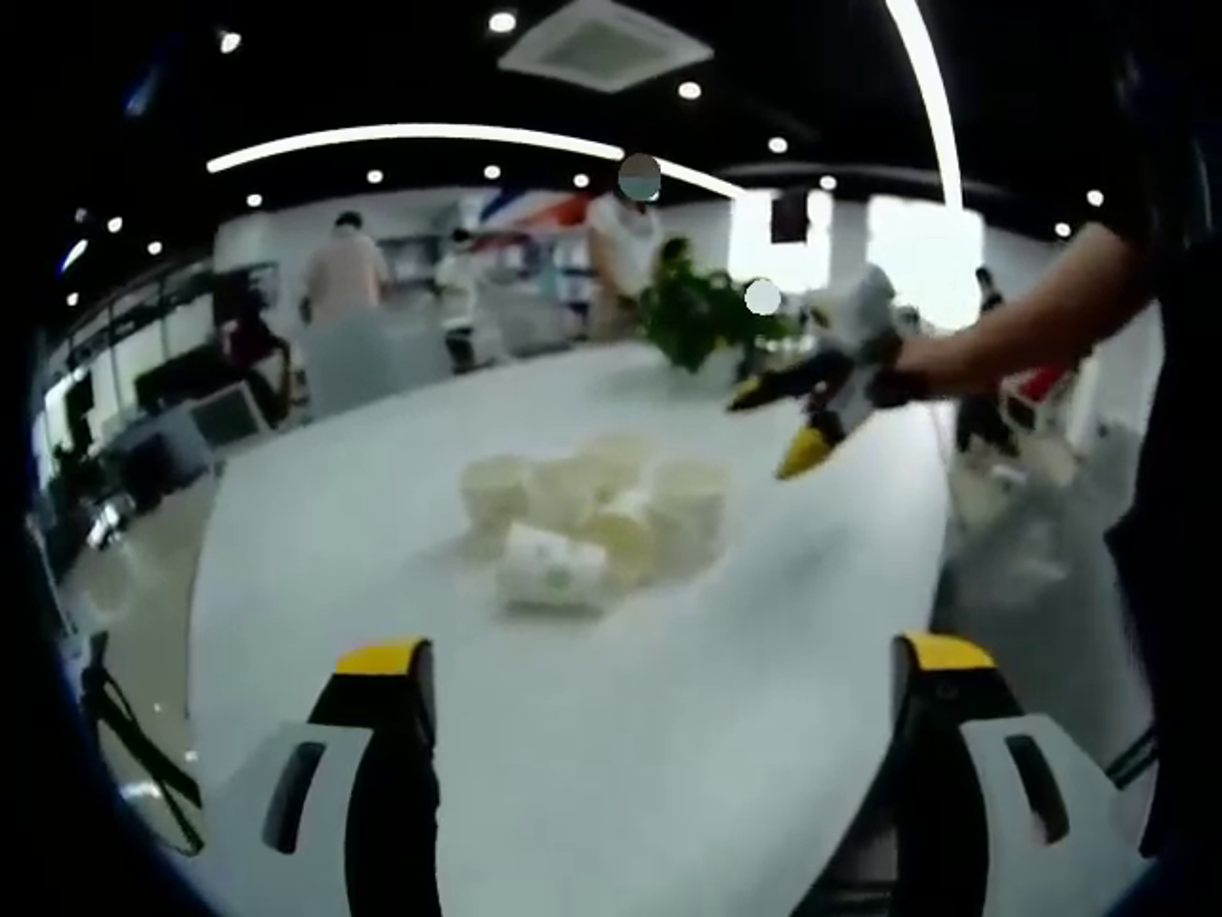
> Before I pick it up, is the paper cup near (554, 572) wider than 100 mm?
nope
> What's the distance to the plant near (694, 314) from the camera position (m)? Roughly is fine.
0.79 m, roughly.
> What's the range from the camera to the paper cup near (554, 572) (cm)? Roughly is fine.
That's 30 cm.
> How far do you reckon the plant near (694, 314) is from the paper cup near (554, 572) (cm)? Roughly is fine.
About 65 cm, straight-line.
